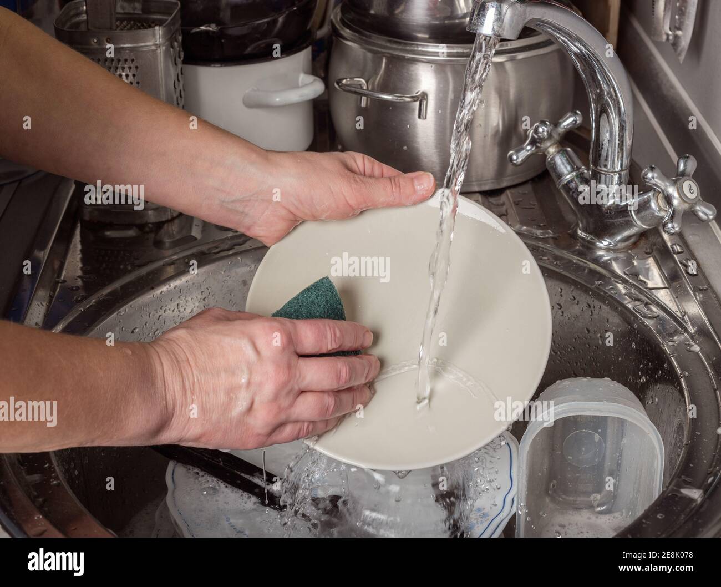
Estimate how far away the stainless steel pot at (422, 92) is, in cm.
97.1
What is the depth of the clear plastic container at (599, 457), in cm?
73.4
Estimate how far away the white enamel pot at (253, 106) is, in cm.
104.5
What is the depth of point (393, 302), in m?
0.743
